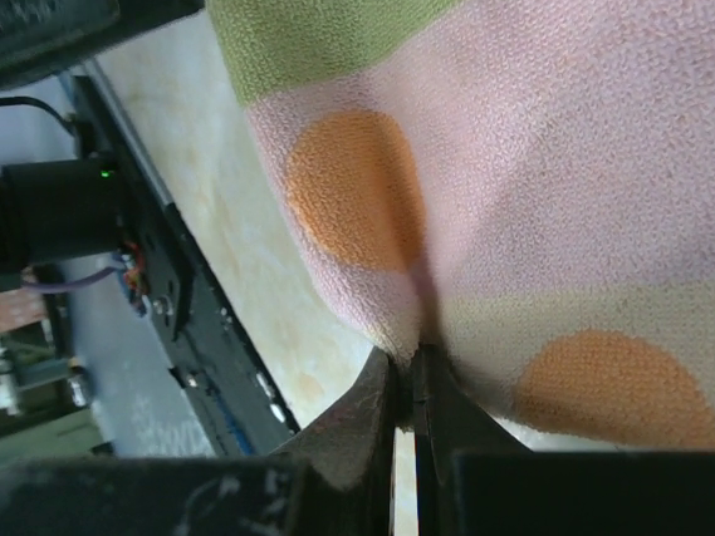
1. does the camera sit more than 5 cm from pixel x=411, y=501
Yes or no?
Yes.
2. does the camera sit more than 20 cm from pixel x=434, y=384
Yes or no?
No.
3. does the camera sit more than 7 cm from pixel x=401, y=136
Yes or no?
Yes.
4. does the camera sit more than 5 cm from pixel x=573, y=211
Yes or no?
Yes.
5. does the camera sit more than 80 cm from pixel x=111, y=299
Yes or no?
No.
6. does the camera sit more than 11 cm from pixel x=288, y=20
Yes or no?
Yes.
